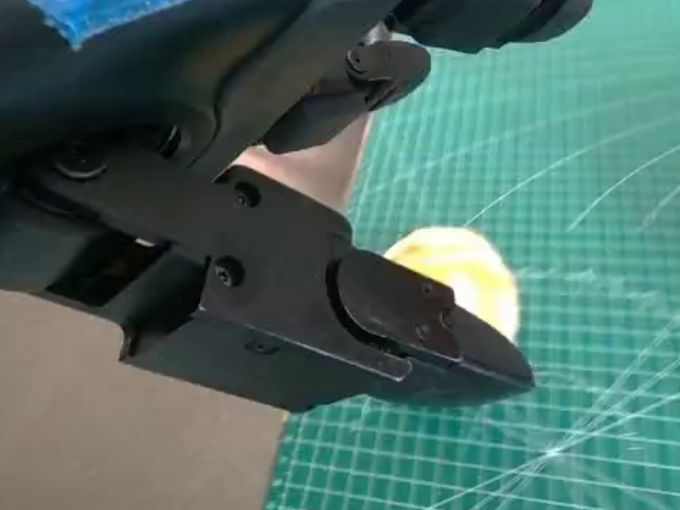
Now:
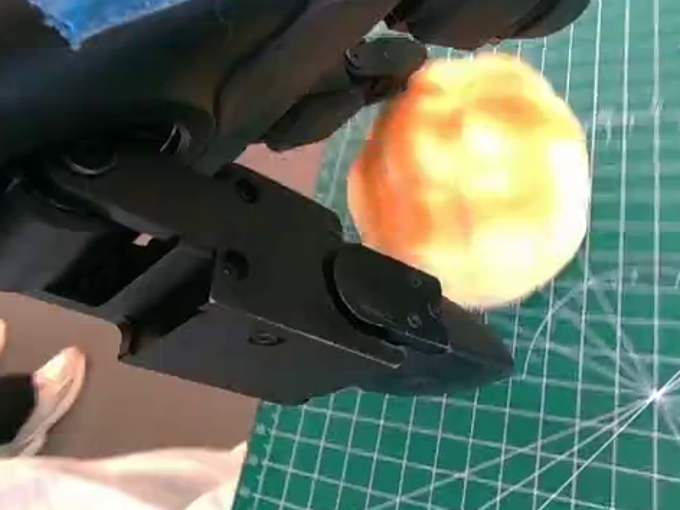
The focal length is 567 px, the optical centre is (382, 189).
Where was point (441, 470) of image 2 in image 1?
[414, 506]
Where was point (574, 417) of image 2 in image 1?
[501, 467]
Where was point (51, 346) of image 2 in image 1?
out of view
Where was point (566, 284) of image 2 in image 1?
hidden
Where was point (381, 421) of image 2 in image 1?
[370, 474]
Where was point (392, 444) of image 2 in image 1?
[378, 490]
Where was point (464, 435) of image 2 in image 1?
[430, 482]
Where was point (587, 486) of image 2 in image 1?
out of view
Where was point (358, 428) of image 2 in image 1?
[353, 480]
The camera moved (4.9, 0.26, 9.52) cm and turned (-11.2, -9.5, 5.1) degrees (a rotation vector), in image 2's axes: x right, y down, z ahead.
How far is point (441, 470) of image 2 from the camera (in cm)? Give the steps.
Same point in image 1: (414, 506)
Lens distortion: small
Without the rotation = (414, 506) rotated by (11.2, 9.5, -5.1) degrees = (526, 372)
Parallax in y = 372 - 470 = -98 px
Pixels from centre = 372 - 189 = 183 px
Depth = (focal length × move down - pixels from centre × move ahead) / parallax = (567 × 0.26 - 183 × 9.52) / (-98) = (147.42 - 1742.16) / (-98) = -1594.74 / (-98) = 16.3 cm
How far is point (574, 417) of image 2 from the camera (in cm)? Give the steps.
Same point in image 1: (501, 467)
Lens distortion: small
Without the rotation = (501, 467) rotated by (11.2, 9.5, -5.1) degrees = (611, 335)
Parallax in y = 335 - 417 = -82 px
Pixels from centre = 335 - 189 = 146 px
Depth = (focal length × move down - pixels from centre × move ahead) / parallax = (567 × 0.26 - 146 × 9.52) / (-82) = (147.42 - 1389.92) / (-82) = -1242.5 / (-82) = 15.2 cm
